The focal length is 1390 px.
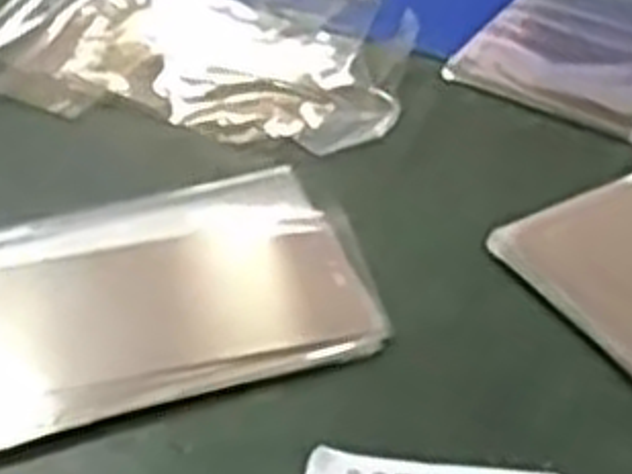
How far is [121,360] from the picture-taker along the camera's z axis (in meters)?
0.517

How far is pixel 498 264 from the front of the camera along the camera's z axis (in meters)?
0.566

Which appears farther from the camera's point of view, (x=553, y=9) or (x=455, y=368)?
(x=553, y=9)

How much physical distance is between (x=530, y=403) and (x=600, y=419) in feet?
0.087

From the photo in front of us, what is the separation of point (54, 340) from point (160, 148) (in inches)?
5.11

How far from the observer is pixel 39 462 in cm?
49.0

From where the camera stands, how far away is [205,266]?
1.808 ft

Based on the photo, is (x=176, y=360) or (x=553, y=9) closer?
(x=176, y=360)

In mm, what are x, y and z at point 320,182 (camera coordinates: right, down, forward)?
(2, -23, 601)

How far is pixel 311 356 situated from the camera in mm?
528

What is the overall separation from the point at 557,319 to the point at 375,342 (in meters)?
0.073

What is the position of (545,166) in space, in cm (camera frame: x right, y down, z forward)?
(10.2, -3.1, 61.3)

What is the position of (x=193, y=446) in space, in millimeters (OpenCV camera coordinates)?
(-42, 73, 497)

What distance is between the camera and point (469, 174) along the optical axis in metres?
0.608

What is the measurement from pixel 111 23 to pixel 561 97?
0.728 feet

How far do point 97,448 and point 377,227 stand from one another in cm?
15.1

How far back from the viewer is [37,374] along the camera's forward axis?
1.683ft

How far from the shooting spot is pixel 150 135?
2.079 feet

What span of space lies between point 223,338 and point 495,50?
0.787ft

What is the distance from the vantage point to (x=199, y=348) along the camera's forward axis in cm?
52.2
